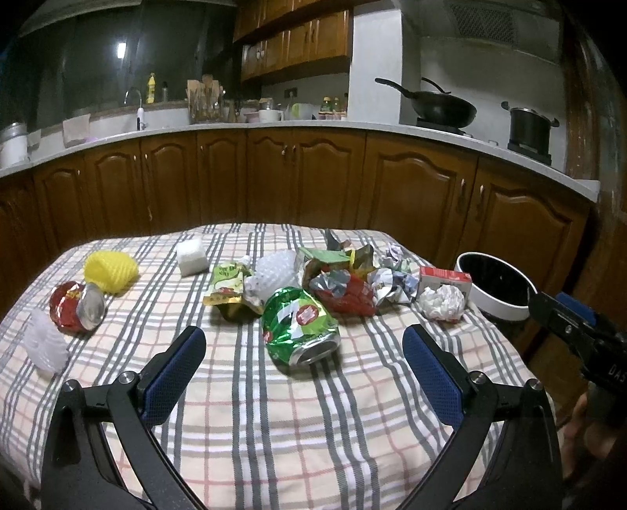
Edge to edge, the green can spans 7.5 cm.
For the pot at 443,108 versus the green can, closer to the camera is the green can.
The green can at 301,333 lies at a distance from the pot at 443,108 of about 102.7 cm.
